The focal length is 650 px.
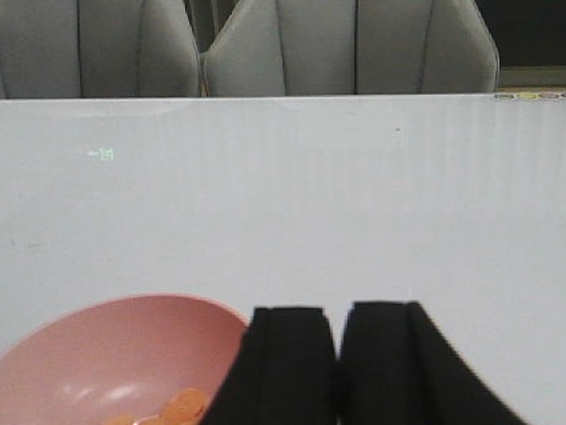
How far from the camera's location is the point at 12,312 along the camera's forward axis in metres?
0.469

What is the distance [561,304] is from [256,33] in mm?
791

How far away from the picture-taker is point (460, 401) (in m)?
0.084

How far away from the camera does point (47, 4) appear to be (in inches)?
46.52

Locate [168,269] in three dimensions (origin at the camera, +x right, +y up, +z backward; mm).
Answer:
(-86, -43, -505)

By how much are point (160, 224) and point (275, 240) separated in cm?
10.6

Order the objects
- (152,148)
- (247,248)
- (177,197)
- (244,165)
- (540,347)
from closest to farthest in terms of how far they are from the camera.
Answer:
(540,347) → (247,248) → (177,197) → (244,165) → (152,148)

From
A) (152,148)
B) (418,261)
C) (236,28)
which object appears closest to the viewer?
(418,261)

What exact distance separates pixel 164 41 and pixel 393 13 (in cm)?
38.7

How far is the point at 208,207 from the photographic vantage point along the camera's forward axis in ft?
1.948

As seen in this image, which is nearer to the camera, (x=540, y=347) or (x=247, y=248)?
(x=540, y=347)

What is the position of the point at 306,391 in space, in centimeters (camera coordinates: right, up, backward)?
(0.3, -2.4, -9.0)

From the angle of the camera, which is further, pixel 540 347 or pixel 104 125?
pixel 104 125

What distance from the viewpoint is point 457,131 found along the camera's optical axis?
72.0 cm

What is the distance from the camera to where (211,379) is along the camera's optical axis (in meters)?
0.366

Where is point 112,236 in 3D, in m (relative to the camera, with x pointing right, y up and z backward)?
(-0.141, -0.019, -0.558)

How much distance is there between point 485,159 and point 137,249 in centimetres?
34.9

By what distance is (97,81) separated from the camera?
1.205m

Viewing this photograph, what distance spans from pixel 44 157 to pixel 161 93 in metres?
0.422

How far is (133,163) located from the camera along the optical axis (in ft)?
2.284

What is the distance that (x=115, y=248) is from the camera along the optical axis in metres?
0.542

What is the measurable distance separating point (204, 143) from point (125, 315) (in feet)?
1.282

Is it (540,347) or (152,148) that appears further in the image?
(152,148)
